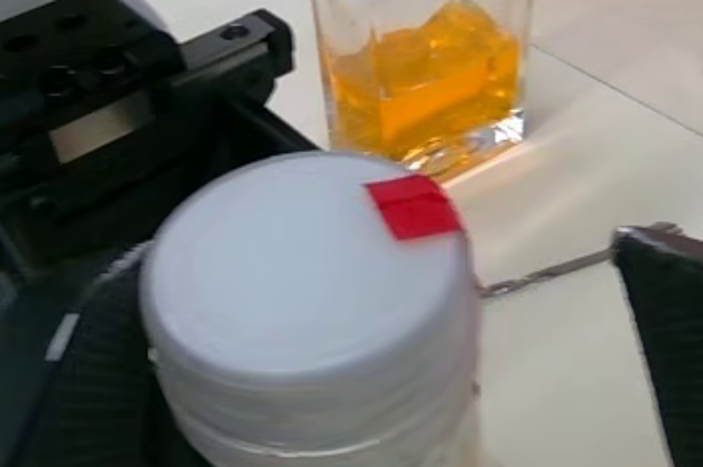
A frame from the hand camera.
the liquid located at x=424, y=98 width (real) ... 4 inches
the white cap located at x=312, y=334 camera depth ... 3 inches
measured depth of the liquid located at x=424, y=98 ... 14 inches
